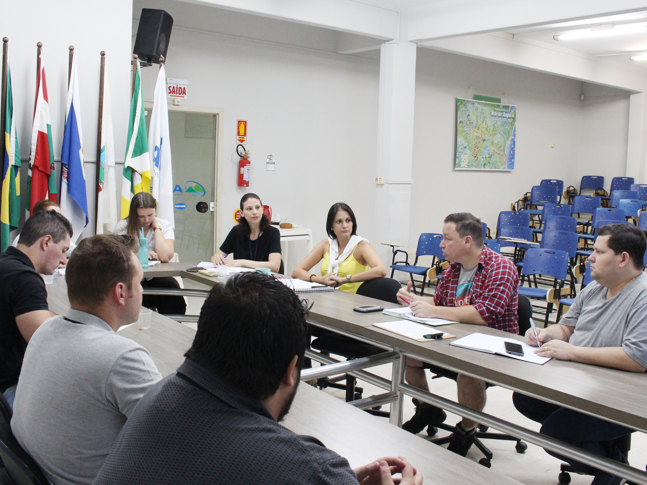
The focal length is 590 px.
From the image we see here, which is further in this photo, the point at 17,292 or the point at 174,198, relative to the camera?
the point at 174,198

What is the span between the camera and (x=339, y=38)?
7.50 meters

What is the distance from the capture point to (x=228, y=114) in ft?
22.0

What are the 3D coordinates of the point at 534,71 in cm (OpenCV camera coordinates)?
(369, -300, 1028)

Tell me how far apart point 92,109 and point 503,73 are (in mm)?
7130

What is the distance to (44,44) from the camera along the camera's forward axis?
4536mm

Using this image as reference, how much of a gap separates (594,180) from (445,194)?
3.86 meters

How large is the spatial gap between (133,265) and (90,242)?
5.0 inches

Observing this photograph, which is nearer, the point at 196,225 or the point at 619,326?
the point at 619,326

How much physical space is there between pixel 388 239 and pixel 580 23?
389 centimetres

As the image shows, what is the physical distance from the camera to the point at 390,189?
7055 millimetres

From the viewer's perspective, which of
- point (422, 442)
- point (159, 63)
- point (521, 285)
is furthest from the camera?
point (521, 285)

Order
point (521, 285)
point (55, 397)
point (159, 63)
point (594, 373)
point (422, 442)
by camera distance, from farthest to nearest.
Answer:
1. point (521, 285)
2. point (159, 63)
3. point (594, 373)
4. point (422, 442)
5. point (55, 397)

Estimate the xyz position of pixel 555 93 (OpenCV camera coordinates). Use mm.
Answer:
(4284, -2757, 10850)

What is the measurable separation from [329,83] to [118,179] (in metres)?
3.39

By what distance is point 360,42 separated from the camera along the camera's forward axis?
7237 millimetres

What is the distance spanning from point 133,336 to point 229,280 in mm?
1554

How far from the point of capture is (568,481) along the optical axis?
2724mm

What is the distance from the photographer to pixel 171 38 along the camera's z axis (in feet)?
20.3

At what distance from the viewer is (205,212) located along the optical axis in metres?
6.69

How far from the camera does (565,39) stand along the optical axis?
8.54m

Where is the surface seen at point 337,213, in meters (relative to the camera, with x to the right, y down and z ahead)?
(0.09, -0.19, 3.91)
